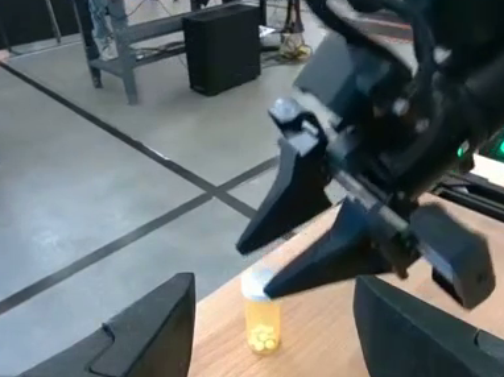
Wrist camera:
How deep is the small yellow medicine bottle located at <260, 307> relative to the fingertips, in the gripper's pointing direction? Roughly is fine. 6 inches.
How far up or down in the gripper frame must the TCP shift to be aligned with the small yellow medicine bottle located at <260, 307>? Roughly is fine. 4 inches down.
